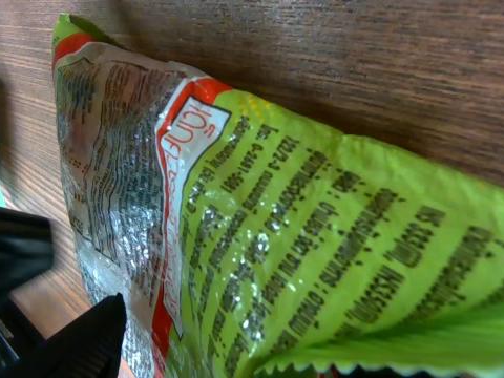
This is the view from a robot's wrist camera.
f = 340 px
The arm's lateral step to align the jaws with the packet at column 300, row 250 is 1.4cm right.
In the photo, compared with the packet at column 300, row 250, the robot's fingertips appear lower.
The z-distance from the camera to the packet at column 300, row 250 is 6.3cm.
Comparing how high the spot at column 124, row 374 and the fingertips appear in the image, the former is lower.
